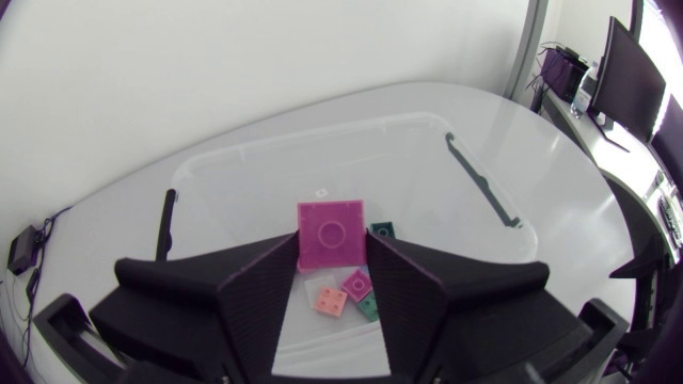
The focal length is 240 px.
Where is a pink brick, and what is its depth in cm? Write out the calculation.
Position in the image: (331, 232)
Edge pixels: (329, 202), (332, 268)
Size in pixels = √((332 − 329)² + (268 − 202)²) = 66 px
Physical size ≈ 3.1 cm
Distance from the camera = focal length × physical size / size in pixels = 240 × 3.1 / 66 = 11.3 cm
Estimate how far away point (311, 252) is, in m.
0.10
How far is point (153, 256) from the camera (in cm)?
31.0
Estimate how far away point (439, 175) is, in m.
0.25
